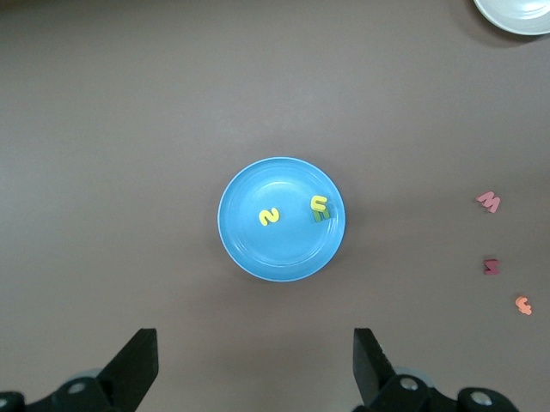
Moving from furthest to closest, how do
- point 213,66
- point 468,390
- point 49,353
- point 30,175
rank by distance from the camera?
point 49,353, point 30,175, point 213,66, point 468,390

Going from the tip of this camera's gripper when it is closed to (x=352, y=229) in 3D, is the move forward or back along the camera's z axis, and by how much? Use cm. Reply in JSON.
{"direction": "forward", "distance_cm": 37.8}

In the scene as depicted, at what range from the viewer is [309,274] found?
528mm

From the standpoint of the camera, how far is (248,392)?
0.591 m

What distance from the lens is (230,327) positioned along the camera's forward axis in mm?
573

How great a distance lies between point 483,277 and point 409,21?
0.424 m

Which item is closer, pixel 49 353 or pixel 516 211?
pixel 516 211

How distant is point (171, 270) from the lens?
56.1 cm

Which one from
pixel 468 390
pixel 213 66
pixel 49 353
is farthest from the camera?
pixel 49 353

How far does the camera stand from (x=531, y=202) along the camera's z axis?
0.528 meters

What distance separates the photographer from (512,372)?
0.572 metres

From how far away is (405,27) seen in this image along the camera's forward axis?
495mm

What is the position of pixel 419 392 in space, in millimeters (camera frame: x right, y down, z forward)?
(43, 55, 99)

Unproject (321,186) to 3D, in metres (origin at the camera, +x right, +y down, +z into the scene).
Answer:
(0.068, -0.036, 0.518)

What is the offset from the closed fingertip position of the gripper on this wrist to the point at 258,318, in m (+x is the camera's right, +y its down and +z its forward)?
(-0.023, 0.123, 0.405)

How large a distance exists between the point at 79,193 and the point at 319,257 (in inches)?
16.02

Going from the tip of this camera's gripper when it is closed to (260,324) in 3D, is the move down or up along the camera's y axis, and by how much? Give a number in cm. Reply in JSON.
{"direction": "down", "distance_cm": 13.4}

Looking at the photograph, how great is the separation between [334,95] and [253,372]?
1.595 feet

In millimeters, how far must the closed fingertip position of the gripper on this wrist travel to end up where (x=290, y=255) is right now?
379

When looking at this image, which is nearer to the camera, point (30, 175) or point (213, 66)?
point (213, 66)

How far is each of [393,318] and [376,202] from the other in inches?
7.95

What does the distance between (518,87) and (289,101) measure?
1.149 ft

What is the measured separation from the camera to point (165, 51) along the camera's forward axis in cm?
51.0

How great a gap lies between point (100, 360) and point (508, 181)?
2.473ft

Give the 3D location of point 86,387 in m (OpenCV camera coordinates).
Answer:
(-0.060, 0.056, 0.103)

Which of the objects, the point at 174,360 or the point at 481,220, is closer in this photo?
the point at 481,220

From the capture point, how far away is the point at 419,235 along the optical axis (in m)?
0.541
